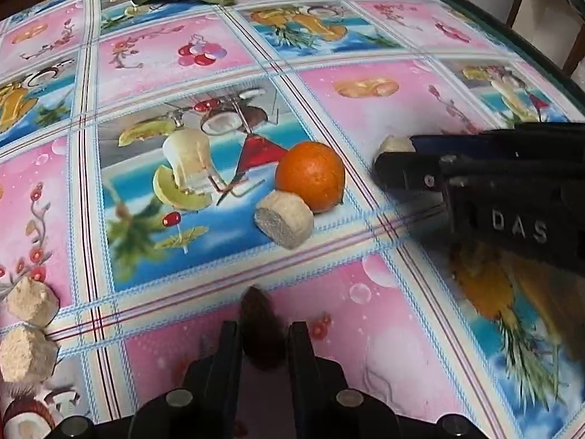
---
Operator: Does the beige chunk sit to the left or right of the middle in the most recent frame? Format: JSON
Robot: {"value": "left"}
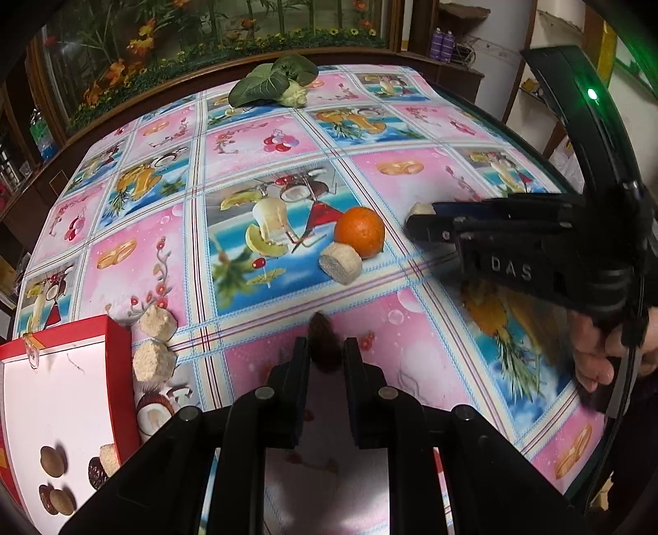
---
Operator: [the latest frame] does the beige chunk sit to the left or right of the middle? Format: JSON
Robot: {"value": "left"}
